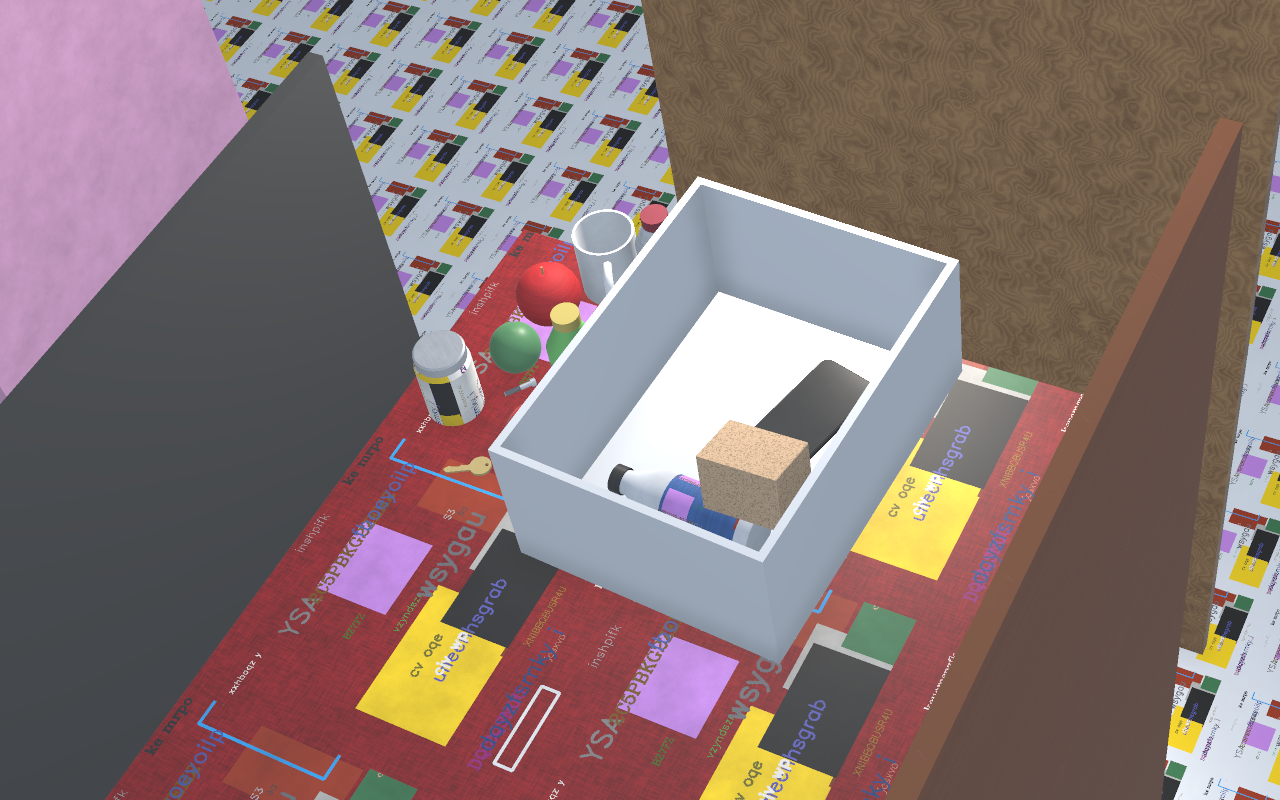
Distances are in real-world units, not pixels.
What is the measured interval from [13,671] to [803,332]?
36.00 inches

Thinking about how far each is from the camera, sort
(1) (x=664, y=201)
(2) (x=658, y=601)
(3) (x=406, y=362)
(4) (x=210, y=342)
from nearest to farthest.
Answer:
1. (2) (x=658, y=601)
2. (4) (x=210, y=342)
3. (3) (x=406, y=362)
4. (1) (x=664, y=201)

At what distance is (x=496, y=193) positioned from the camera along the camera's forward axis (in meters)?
3.737

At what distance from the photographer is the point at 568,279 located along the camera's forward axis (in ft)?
7.149

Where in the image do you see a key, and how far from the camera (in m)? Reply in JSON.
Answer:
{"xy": [474, 467], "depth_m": 2.099}

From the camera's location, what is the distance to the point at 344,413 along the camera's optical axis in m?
2.539

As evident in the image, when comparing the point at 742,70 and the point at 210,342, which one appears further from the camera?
the point at 742,70

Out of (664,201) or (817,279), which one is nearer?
(817,279)

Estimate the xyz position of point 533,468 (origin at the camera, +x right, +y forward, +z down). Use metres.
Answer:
(-0.100, 1.872, 0.064)

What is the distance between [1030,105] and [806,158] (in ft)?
1.134

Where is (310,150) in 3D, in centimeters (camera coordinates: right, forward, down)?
(-38.2, 230.8, -28.9)

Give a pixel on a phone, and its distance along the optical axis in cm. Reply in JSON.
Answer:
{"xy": [816, 405], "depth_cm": 207.6}

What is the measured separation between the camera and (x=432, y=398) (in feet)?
6.909

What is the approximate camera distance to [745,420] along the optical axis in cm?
208.8

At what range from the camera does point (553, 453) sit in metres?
1.995

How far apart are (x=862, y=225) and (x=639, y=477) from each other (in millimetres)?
694

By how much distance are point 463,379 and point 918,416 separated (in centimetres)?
47.5

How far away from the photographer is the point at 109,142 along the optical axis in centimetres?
351.0

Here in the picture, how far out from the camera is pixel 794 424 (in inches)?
81.28
